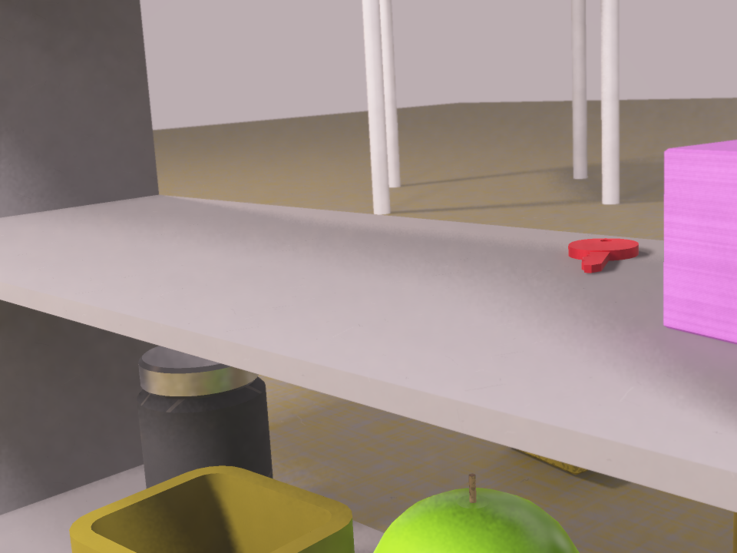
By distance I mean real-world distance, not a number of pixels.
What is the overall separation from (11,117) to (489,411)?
41.1 cm

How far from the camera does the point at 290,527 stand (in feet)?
1.312

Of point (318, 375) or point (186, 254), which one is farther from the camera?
point (186, 254)

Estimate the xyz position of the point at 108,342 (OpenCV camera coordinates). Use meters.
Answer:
(-0.153, 0.039, 0.581)

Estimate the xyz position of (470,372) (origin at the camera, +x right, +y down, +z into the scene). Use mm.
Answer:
(22, 21, 215)

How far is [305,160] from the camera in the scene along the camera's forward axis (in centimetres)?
279.5

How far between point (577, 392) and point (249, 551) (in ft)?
0.850

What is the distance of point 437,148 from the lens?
2.934 metres

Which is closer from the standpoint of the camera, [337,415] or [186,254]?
[186,254]

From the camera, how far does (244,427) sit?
0.465 meters

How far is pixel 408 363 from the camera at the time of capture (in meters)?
0.224

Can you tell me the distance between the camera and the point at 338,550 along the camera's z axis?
36.6cm

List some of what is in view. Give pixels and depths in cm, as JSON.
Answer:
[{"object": "key", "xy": [602, 252], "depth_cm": 32.5}]

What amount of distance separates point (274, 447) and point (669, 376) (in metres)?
0.462

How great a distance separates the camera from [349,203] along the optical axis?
5.935ft

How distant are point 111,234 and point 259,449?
4.89 inches

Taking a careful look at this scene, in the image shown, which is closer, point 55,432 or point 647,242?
point 647,242

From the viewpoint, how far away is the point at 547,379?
208 mm
